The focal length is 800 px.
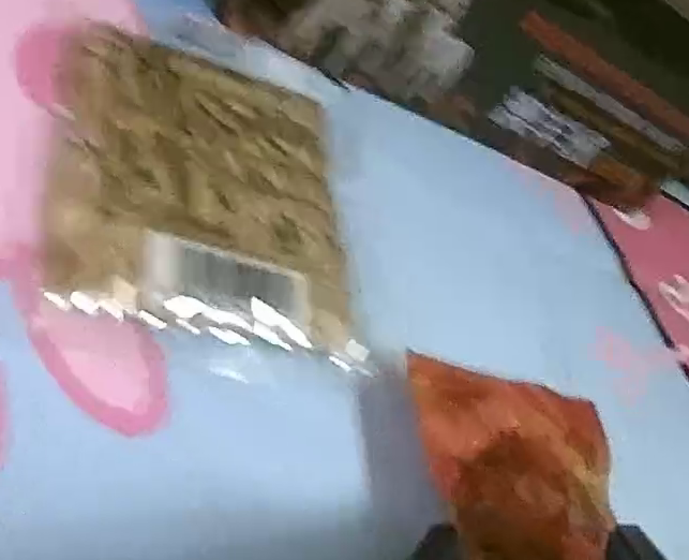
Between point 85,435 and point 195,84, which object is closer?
point 85,435

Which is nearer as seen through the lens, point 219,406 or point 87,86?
point 219,406

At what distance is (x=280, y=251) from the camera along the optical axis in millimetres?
181

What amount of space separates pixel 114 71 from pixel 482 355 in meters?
0.122

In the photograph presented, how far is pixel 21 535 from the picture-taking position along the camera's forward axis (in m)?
0.119

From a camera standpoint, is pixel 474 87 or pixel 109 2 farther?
pixel 474 87

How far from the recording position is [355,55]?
25.2cm

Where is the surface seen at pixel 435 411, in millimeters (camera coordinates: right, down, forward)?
(20, 29, 172)

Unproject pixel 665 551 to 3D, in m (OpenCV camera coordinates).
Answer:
(0.090, 0.078, 0.206)

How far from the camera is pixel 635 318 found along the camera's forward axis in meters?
0.278

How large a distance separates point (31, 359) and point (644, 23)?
22.0 centimetres

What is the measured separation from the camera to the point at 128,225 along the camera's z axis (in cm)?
15.9

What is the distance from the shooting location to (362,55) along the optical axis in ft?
0.827

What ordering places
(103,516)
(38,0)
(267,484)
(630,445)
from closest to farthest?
1. (103,516)
2. (267,484)
3. (38,0)
4. (630,445)

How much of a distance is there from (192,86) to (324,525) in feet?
0.365

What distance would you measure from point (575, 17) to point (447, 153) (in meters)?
0.064

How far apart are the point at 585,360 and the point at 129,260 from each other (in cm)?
14.9

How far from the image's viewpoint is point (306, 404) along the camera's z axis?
6.71 inches

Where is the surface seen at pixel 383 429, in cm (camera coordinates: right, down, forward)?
(0.8, 3.3, 17.8)

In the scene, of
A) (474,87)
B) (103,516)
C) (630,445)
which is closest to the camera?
(103,516)

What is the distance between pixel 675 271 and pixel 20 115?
0.269 m

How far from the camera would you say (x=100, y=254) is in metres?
0.153

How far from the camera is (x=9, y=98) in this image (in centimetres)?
17.3
